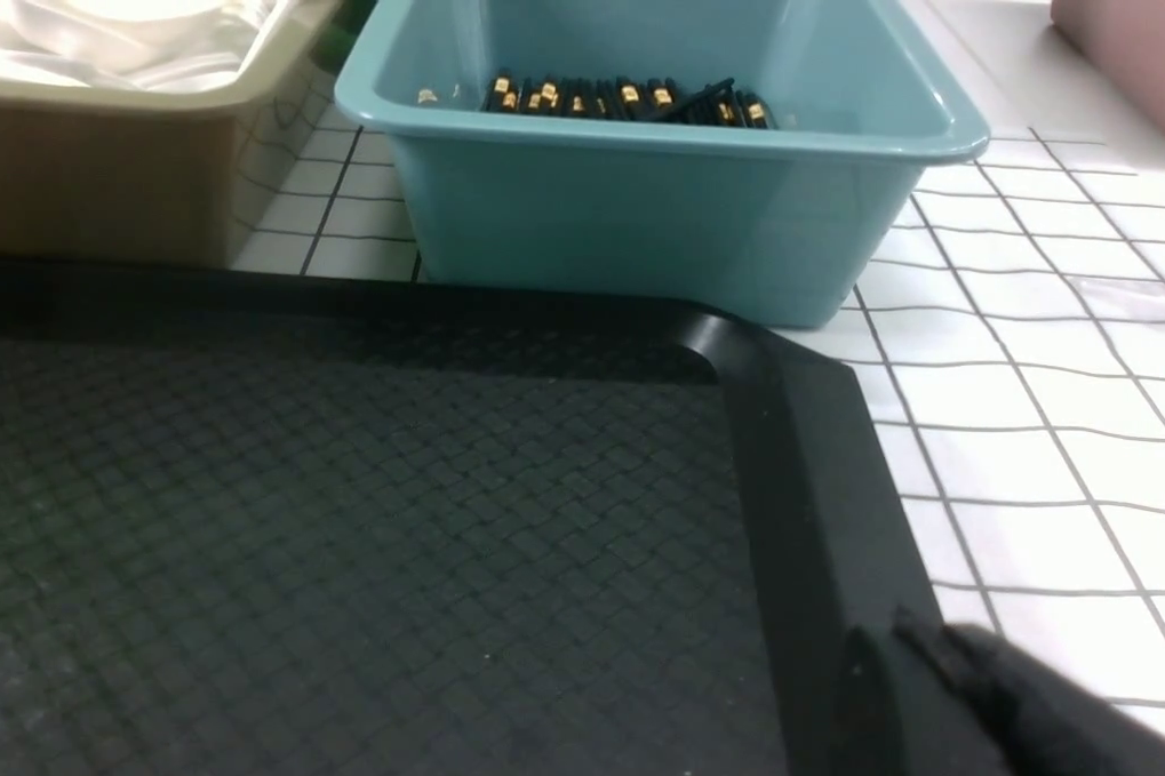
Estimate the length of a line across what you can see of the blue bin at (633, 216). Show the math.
Actual span ≈ 19.3 cm
Edge pixels: (397, 165), (932, 165)
Apparent span = 932 - 397 = 535 px
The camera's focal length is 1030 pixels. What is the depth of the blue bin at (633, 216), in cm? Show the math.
Distance from the camera = focal length · actual span / apparent span = 1030 · 19.3 / 535 = 37.2 cm
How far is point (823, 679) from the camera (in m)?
0.27
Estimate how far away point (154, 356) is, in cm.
39.9
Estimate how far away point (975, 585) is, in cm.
32.8
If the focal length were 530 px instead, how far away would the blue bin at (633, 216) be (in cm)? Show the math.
Distance from the camera = focal length · actual span / apparent span = 530 · 19.3 / 535 = 19.1 cm
